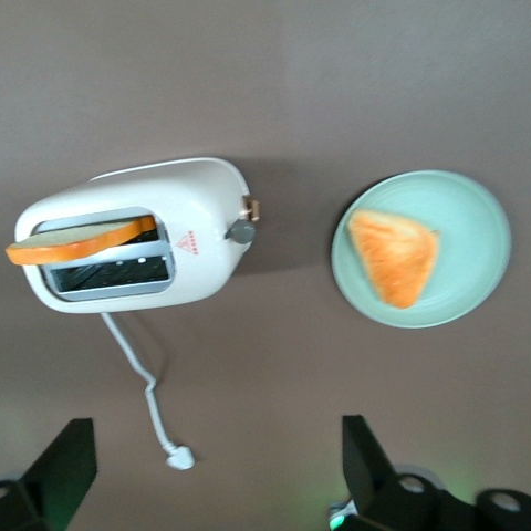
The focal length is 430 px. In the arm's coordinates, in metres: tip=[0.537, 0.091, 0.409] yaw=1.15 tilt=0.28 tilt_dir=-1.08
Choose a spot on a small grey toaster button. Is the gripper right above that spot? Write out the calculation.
Small grey toaster button: pixel (241, 231)
Going straight down, the gripper lands at: (299, 197)
Error right in the image ≈ -0.046 m
Error up in the image ≈ -0.007 m
Image right, in the arm's axes = (cos(yaw), sin(yaw)) = (cos(1.15), sin(1.15)) = (0.408, 0.913)
Image up, in the arm's axes = (-sin(yaw), cos(yaw)) = (-0.913, 0.408)
Move = error right × image right + error up × image up = -0.046 × (0.408, 0.913) + (-0.007) × (-0.913, 0.408) = (-0.012, -0.045) m
Target = tip + move = (0.537, 0.091) + (-0.012, -0.045) = (0.525, 0.046) m
Length of the move = √((-0.012)² + (-0.045)²) = 0.047 m
Lined up (within 0.02 m)? 0.047 ≥ 0.02, so no
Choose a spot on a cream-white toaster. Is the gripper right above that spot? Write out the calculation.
Cream-white toaster: pixel (143, 238)
Going straight down, the gripper lands at: (299, 197)
Error right in the image ≈ -0.148 m
Error up in the image ≈ -0.018 m
Image right, in the arm's axes = (cos(yaw), sin(yaw)) = (cos(1.15), sin(1.15)) = (0.408, 0.913)
Image up, in the arm's axes = (-sin(yaw), cos(yaw)) = (-0.913, 0.408)
Move = error right × image right + error up × image up = -0.148 × (0.408, 0.913) + (-0.018) × (-0.913, 0.408) = (-0.044, -0.142) m
Target = tip + move = (0.537, 0.091) + (-0.044, -0.142) = (0.493, -0.051) m
Length of the move = √((-0.044)² + (-0.142)²) = 0.149 m
Lined up (within 0.02 m)? 0.149 ≥ 0.02, so no
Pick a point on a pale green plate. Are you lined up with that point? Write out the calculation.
Pale green plate: pixel (466, 211)
Going straight down, the gripper lands at: (299, 197)
Error right in the image ≈ 0.196 m
Error up in the image ≈ -0.012 m
Image right, in the arm's axes = (cos(yaw), sin(yaw)) = (cos(1.15), sin(1.15)) = (0.408, 0.913)
Image up, in the arm's axes = (-sin(yaw), cos(yaw)) = (-0.913, 0.408)
Move = error right × image right + error up × image up = 0.196 × (0.408, 0.913) + (-0.012) × (-0.913, 0.408) = (0.091, 0.174) m
Target = tip + move = (0.537, 0.091) + (0.091, 0.174) = (0.628, 0.265) m
Length of the move = √(0.091² + 0.174²) = 0.196 m
Lined up (within 0.02 m)? 0.196 ≥ 0.02, so no
